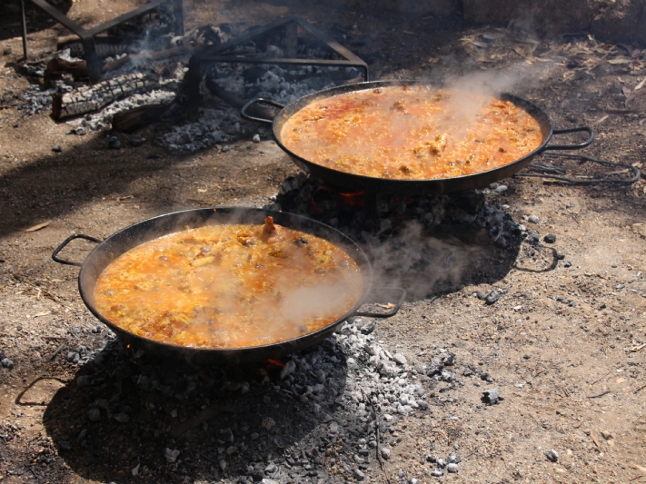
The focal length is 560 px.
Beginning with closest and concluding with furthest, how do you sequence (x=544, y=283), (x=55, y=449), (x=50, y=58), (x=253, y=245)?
1. (x=55, y=449)
2. (x=253, y=245)
3. (x=544, y=283)
4. (x=50, y=58)

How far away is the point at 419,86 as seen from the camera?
7.13 m

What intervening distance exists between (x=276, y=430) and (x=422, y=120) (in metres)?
3.91

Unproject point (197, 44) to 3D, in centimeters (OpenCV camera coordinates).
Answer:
(-231, -365, 1028)

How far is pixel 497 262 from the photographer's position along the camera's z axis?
577cm

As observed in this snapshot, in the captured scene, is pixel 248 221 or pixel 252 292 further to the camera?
pixel 248 221

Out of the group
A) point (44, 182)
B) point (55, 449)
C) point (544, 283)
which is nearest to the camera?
point (55, 449)

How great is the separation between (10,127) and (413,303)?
6693 mm

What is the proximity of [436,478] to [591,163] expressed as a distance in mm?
5607

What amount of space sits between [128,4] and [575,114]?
9599 millimetres

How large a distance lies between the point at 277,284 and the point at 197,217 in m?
1.09

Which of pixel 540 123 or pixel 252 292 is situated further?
pixel 540 123

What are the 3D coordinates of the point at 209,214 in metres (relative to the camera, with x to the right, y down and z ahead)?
(-0.94, -0.23, 4.63)

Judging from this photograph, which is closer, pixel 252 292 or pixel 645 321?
pixel 252 292

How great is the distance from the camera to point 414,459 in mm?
3767

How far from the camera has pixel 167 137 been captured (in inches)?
322

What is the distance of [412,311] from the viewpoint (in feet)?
17.0

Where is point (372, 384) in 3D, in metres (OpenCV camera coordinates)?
(0.38, 1.08, 4.22)

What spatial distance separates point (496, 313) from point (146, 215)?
157 inches

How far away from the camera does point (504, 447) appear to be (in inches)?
151

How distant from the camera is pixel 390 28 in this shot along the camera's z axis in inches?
462

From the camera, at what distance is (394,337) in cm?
488

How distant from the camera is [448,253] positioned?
230 inches
